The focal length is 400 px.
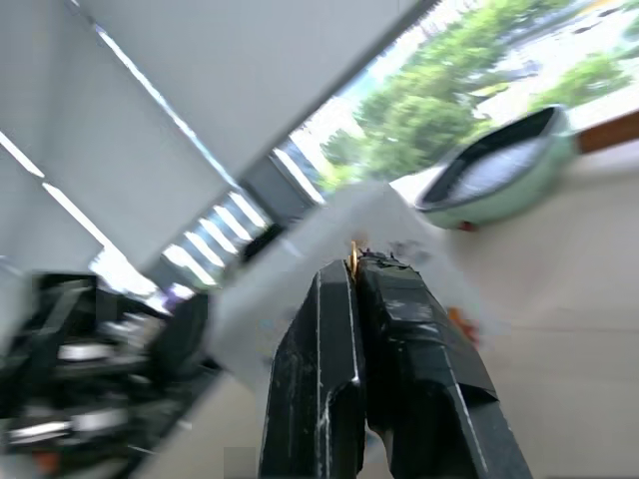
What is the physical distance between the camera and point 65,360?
161mm

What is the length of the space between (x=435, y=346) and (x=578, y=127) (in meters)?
0.40

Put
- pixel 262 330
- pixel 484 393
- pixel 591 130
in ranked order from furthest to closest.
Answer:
pixel 591 130
pixel 262 330
pixel 484 393

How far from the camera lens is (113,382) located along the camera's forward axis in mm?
170

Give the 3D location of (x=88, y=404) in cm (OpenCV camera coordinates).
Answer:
(-9.2, 6.8, 16.1)

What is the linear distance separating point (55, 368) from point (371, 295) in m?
0.15

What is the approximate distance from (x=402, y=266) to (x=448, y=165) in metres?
0.48

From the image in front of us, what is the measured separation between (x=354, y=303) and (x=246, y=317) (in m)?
0.18

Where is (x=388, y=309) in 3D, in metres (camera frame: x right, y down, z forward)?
(0.013, 0.011, 0.065)

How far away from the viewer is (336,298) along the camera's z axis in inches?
2.80

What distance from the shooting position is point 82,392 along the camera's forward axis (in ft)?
0.53

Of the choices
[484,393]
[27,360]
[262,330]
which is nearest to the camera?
[484,393]

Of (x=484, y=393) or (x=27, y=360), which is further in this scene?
(x=27, y=360)

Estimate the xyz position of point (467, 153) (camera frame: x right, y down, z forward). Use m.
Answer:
(0.208, -0.115, 0.520)

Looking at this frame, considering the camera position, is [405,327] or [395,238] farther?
[395,238]

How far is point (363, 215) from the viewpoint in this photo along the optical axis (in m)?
0.24

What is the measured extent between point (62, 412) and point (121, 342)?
0.04 metres

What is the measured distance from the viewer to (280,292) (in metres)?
0.24

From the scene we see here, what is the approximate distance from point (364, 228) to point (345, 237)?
0.01 m

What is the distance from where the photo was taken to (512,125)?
46.1 cm

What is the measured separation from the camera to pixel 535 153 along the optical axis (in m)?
0.36

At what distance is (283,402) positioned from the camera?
5.8cm
